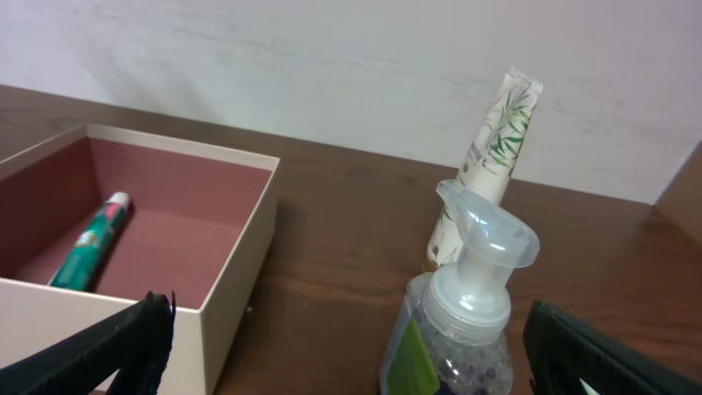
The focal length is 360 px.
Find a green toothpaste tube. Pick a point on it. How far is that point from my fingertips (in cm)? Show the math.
Where the fingertips would meet: at (347, 326), depth ≈ 9.5 cm
Green toothpaste tube: at (74, 275), depth ≈ 27.5 cm
Ahead = object depth − fingertip depth = 27.5 − 9.5 = 18.0 cm
Right of the fingertips ≈ -21.3 cm
Down from the fingertips ≈ 2.8 cm
Straight-line distance = √(ahead² + right² + down²) = √(18.0² + (-21.3)² + 2.8²) = 28.0 cm
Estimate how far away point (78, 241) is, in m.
0.301
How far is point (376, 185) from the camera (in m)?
0.516
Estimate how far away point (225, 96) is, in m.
0.585
